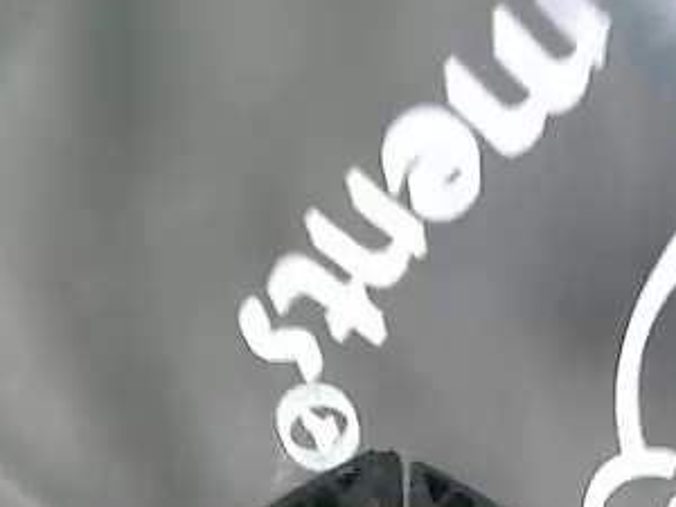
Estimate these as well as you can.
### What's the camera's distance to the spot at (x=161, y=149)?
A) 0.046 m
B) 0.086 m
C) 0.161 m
C

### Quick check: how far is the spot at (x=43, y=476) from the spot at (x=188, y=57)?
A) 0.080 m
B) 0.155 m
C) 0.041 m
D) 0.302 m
A

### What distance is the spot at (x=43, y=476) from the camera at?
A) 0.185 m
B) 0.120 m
A

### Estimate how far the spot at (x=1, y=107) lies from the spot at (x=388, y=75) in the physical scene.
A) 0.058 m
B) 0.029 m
A

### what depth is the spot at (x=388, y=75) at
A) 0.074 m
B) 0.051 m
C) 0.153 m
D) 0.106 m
C

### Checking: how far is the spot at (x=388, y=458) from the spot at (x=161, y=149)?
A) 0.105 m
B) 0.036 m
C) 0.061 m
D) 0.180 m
C

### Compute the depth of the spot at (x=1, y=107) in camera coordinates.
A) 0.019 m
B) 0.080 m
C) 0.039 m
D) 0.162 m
D

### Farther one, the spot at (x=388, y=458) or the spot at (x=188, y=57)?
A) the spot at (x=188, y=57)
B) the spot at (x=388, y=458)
A

